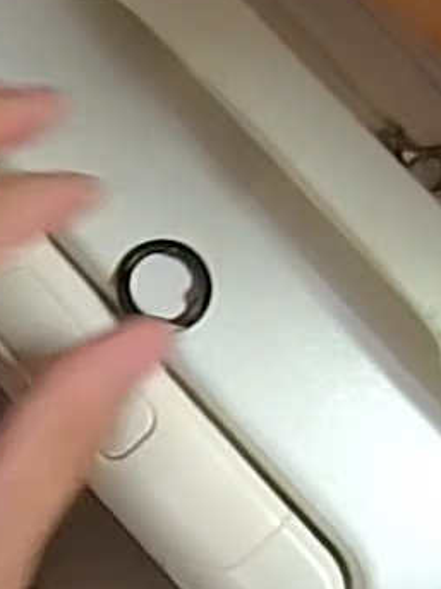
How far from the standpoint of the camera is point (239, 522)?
230 mm

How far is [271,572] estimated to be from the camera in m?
0.230

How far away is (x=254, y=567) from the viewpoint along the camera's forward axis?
0.756 ft

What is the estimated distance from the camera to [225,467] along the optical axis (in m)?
0.233

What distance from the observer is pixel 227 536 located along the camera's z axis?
0.757 ft

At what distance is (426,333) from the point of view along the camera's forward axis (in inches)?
8.61

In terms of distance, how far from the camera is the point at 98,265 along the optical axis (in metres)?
0.232

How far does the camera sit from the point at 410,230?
21.8 centimetres
